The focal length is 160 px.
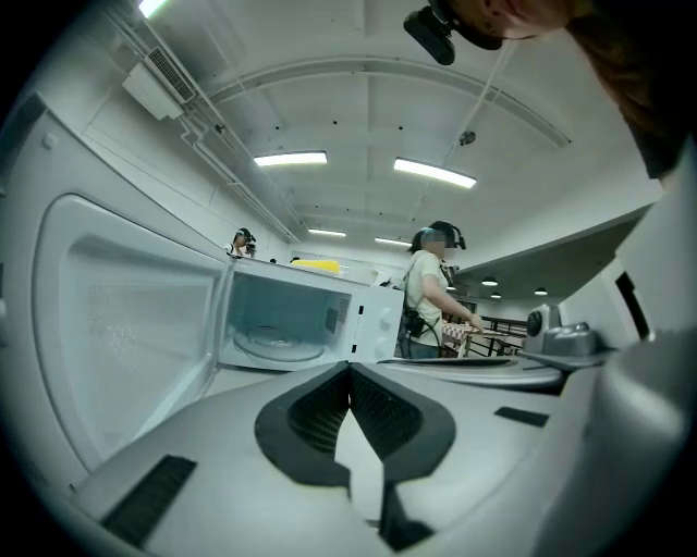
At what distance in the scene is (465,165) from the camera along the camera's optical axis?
2270 millimetres

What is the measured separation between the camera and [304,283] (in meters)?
0.364

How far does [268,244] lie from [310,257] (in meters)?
1.497

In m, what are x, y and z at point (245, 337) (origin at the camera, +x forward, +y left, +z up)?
(0.393, 0.283, -0.159)

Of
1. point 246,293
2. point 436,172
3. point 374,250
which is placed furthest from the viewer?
point 374,250

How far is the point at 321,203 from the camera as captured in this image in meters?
4.620

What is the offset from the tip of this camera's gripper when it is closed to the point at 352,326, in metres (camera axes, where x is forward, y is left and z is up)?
(0.298, 0.000, -0.067)

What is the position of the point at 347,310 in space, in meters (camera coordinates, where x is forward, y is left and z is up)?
(0.417, 0.003, -0.080)

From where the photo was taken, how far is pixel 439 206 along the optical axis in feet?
12.001

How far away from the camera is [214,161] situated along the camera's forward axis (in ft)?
6.759

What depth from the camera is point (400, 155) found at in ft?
8.330

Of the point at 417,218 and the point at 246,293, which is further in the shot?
the point at 417,218

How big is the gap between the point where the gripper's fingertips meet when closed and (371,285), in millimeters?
325

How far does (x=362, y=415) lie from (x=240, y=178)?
4.206 m

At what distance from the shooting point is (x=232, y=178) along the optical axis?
2.634m

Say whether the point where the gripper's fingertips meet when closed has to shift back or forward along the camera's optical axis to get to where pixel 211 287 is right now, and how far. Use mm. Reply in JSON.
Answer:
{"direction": "forward", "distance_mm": 130}

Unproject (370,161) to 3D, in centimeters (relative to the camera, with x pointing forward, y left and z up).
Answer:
(283.8, -42.9, 235.2)

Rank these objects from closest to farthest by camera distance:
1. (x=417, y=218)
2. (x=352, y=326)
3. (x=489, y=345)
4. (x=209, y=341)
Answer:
(x=209, y=341), (x=352, y=326), (x=489, y=345), (x=417, y=218)

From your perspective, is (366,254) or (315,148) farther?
(366,254)

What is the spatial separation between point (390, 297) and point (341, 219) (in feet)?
17.581

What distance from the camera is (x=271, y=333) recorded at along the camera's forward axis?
1.649 feet

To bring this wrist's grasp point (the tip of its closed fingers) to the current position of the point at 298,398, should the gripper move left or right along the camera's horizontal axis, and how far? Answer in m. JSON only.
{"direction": "left", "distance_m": 0.030}

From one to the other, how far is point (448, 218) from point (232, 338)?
5.172 m

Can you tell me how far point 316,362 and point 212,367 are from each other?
0.224 m

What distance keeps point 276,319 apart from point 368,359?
37.2 centimetres

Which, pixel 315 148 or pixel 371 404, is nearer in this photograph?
pixel 371 404

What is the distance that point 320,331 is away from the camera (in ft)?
1.981
